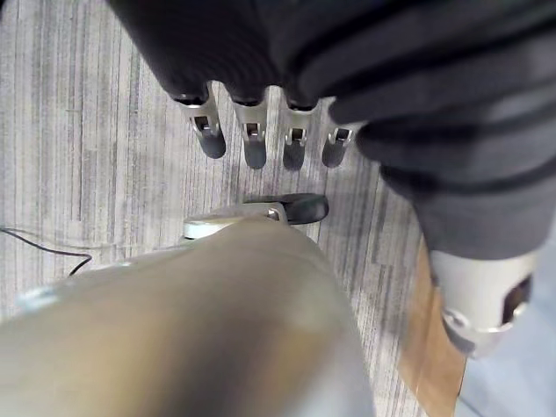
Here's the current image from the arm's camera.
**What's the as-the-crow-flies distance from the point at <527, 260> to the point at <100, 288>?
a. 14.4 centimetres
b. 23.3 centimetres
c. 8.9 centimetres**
a. 14.4 centimetres

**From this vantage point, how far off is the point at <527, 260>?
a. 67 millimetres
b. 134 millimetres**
a. 67 millimetres

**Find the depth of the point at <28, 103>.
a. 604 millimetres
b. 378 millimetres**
a. 604 millimetres

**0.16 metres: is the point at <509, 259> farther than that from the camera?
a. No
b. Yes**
a. No

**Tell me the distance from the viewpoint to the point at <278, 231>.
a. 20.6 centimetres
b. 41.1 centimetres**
a. 20.6 centimetres

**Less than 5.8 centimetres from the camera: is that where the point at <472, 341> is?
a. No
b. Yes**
a. No

